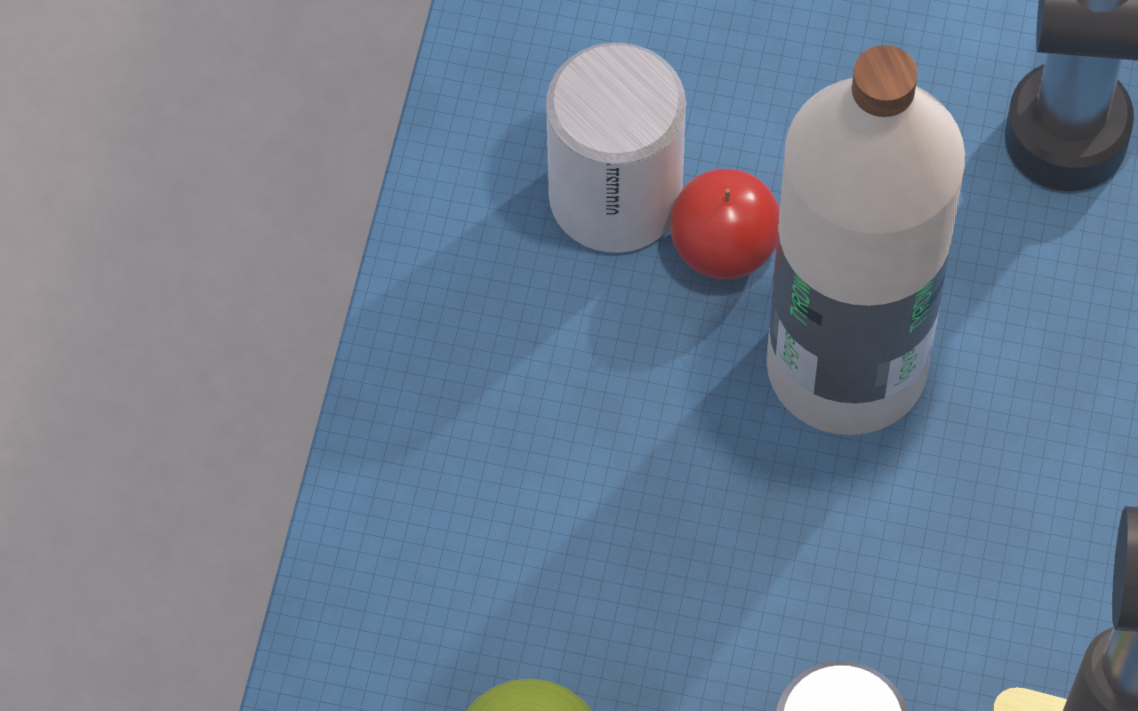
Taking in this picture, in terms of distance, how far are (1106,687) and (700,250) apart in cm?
47.5

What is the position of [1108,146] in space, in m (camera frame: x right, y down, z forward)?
(0.296, -0.115, 2.070)

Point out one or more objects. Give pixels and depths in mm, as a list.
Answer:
- can (615,146): 1986 mm

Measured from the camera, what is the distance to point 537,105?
212.4cm

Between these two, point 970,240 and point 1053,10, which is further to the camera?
point 970,240

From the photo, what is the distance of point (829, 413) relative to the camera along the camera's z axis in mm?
2013

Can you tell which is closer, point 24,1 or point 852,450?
point 852,450

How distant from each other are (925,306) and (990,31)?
0.276 metres

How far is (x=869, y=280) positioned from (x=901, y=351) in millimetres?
94

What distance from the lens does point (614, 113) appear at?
199.5 cm

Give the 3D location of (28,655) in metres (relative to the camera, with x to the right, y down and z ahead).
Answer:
(-0.430, 0.238, 2.997)

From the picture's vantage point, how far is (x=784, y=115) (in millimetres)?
2120

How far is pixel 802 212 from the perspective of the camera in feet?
6.049

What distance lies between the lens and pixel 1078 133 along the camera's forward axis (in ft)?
6.772

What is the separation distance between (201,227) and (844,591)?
1277 mm

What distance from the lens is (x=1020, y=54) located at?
2.136 m

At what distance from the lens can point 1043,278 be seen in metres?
2.073
